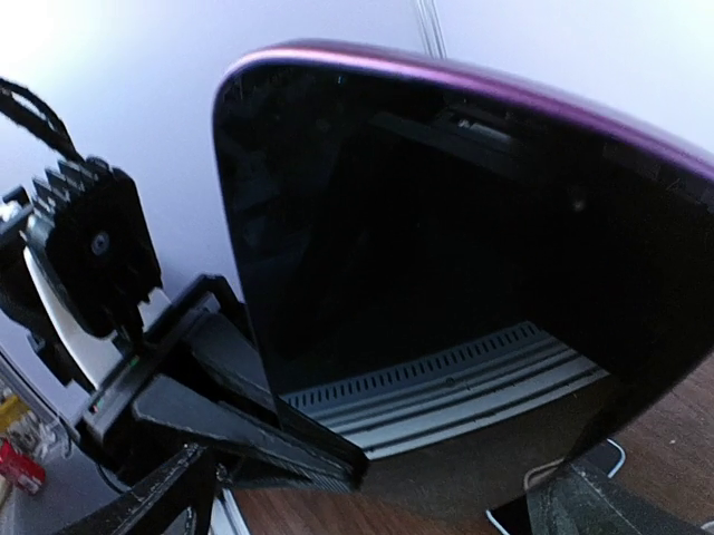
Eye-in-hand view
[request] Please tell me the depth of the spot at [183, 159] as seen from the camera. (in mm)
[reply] 542 mm
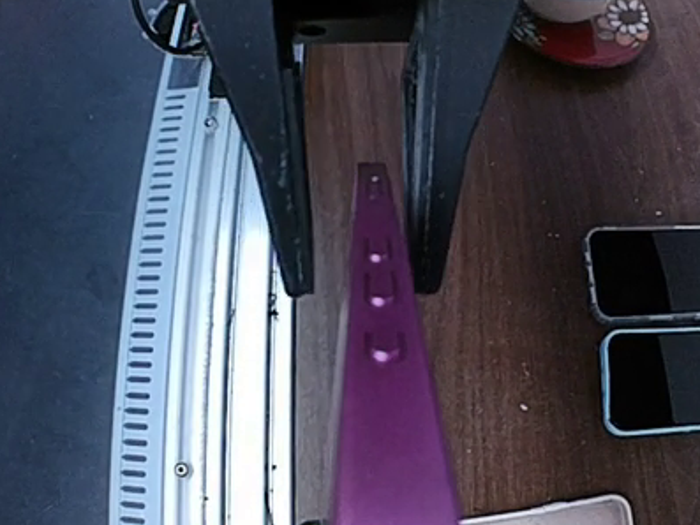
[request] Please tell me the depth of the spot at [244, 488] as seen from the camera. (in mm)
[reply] 375 mm
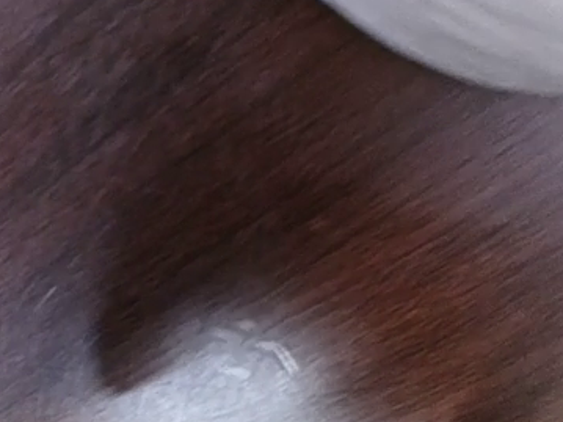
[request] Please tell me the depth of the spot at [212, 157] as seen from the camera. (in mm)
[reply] 91 mm
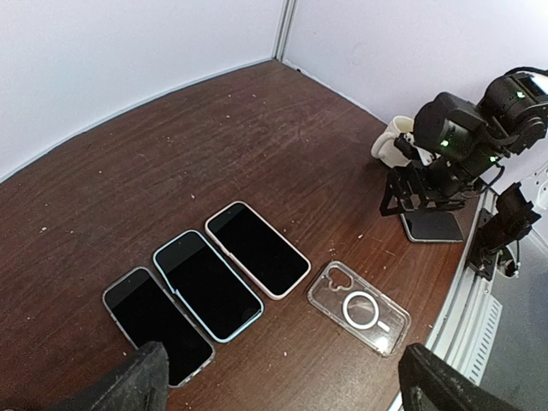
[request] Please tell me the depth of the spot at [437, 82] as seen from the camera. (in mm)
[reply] 595 mm
